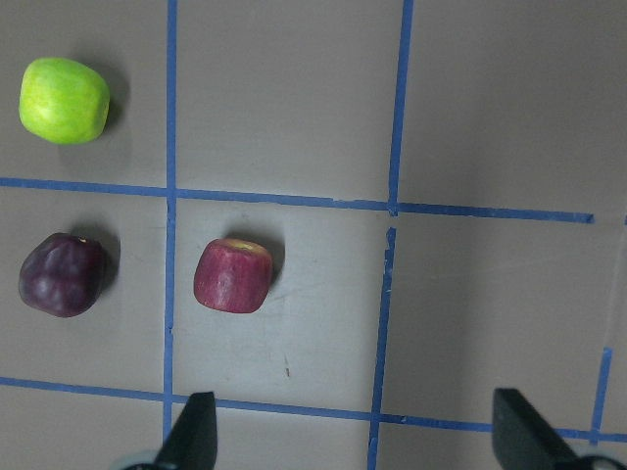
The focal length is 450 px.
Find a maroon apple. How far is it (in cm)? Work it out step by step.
Position in the image: (62, 275)
Edges: (50, 313), (76, 236)
Size in the image = √((76 − 50)² + (313 − 236)²) = 81 px
Actual size ≈ 8.2 cm
Depth = focal length × actual size / size in the image = 450 × 8.2 / 81 = 45.6 cm
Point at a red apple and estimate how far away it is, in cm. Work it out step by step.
Position in the image: (233, 277)
Edges: (197, 267), (270, 285)
Size in the image = √((270 − 197)² + (285 − 267)²) = 75 px
Actual size ≈ 7.4 cm
Depth = focal length × actual size / size in the image = 450 × 7.4 / 75 = 44.4 cm
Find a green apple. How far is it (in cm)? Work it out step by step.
Position in the image: (64, 101)
Edges: (56, 143), (72, 60)
Size in the image = √((72 − 56)² + (143 − 60)²) = 85 px
Actual size ≈ 8.0 cm
Depth = focal length × actual size / size in the image = 450 × 8.0 / 85 = 42.4 cm
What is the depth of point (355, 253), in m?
0.490
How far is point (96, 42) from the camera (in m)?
0.478
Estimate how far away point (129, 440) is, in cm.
54.0
